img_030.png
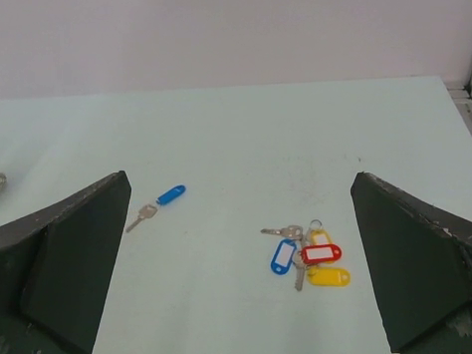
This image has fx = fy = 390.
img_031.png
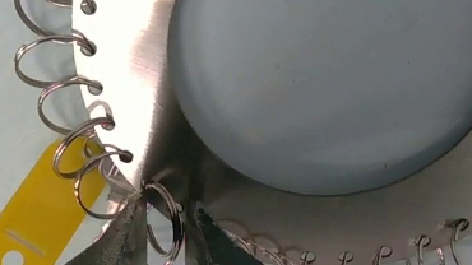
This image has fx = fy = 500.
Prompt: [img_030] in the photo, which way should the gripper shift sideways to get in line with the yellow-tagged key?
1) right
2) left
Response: 1)

